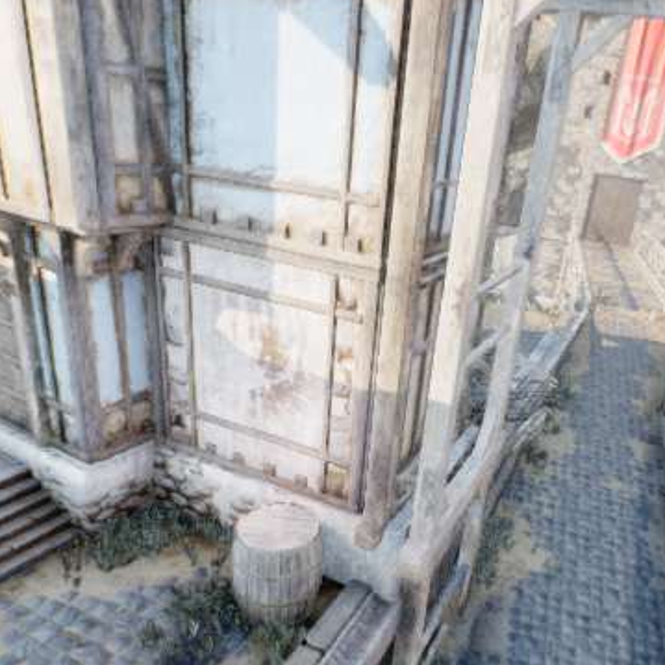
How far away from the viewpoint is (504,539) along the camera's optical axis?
11.1 meters

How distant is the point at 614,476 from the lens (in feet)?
42.4

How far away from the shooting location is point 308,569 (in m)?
6.32

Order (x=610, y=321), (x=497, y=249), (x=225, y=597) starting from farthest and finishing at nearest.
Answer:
1. (x=497, y=249)
2. (x=610, y=321)
3. (x=225, y=597)

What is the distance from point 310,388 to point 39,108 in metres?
3.73

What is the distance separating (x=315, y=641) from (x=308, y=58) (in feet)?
19.3

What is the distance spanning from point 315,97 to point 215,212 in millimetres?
1742

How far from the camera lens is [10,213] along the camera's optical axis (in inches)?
283

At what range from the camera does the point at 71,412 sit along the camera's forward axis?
25.4 ft

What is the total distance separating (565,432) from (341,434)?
9681 millimetres

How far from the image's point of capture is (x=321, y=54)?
5909 mm

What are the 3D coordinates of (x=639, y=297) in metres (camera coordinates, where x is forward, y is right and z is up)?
(23.14, 12.62, 1.44)

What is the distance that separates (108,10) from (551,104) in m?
4.81

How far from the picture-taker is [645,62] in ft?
109

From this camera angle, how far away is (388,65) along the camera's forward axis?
5.60m

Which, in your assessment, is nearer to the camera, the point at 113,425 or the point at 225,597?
the point at 225,597

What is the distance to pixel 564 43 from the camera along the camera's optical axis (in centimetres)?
704

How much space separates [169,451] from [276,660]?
335 centimetres

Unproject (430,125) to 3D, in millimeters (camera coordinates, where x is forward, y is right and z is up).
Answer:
(5381, 893, 1797)

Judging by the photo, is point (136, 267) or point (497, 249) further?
point (497, 249)

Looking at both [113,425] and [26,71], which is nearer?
[26,71]

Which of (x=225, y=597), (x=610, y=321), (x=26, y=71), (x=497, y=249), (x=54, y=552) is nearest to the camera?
(x=26, y=71)

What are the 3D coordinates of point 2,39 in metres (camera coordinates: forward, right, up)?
(6.37, -3.01, 2.68)
